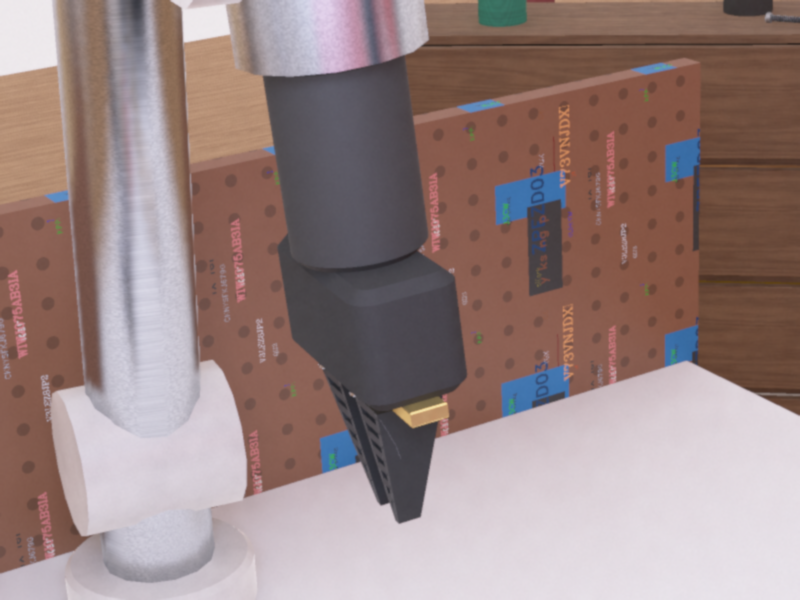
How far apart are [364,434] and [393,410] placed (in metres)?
0.048

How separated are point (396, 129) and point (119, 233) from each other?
435 millimetres

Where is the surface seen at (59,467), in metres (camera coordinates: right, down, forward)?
(-0.222, 0.109, 1.229)

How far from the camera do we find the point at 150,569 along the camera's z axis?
1.198m

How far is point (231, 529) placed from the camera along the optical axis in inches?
49.75

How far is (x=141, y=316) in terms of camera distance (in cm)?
111.9

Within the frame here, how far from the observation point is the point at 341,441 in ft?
4.636

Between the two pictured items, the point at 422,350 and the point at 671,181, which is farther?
the point at 671,181

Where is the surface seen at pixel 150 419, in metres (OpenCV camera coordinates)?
(-0.153, 0.073, 1.155)

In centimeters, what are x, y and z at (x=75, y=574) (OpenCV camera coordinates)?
(-21.0, 17.7, 121.7)

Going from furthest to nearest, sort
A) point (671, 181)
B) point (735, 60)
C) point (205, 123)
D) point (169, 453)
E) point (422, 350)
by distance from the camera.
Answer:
point (205, 123)
point (735, 60)
point (671, 181)
point (169, 453)
point (422, 350)

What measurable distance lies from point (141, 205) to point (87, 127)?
0.055 m

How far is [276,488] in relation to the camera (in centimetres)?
139.4

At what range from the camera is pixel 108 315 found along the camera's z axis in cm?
112.0

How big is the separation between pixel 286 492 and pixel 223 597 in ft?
0.643

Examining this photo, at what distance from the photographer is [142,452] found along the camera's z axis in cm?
115.9

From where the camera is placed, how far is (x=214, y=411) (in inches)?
46.40

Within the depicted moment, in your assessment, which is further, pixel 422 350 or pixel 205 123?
pixel 205 123

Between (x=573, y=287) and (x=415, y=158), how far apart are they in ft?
2.617

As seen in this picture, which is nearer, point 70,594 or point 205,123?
point 70,594

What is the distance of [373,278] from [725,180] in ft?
5.335

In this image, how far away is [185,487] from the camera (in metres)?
1.176

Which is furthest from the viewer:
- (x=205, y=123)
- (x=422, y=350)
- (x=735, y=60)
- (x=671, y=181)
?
(x=205, y=123)
